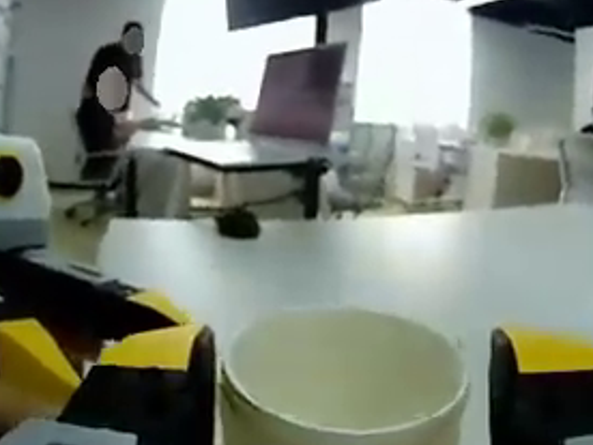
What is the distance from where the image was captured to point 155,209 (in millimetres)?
2683

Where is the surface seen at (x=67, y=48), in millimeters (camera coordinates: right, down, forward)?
(-2547, -1745, 4245)

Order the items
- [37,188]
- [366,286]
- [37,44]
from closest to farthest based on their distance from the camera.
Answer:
[37,188]
[366,286]
[37,44]

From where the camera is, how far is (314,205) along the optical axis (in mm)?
1180

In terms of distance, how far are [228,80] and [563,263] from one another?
4.719 metres

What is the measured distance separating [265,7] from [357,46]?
4.378 meters

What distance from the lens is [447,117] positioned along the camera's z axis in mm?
5477

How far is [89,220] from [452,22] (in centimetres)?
491.6

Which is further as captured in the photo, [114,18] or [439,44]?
[439,44]

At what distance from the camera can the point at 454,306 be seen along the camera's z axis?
18.93 inches

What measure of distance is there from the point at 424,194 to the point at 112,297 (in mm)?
4555

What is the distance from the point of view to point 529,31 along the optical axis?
532.6cm

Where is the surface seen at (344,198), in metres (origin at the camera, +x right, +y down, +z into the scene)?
(0.326, -0.159, 3.067)

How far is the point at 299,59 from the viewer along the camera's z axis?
108.5 centimetres

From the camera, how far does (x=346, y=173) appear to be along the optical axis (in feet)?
10.329

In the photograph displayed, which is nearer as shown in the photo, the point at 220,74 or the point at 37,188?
the point at 37,188

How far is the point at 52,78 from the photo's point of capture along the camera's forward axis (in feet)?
13.887

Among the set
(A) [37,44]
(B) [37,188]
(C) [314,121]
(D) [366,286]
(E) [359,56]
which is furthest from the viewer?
(E) [359,56]

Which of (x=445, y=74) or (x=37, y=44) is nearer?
(x=37, y=44)

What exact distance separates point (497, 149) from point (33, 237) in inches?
162.55

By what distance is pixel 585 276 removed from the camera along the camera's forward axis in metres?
0.543

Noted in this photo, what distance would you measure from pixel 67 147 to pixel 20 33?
53.76 inches

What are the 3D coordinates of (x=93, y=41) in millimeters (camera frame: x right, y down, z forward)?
(-2285, -1855, 4361)
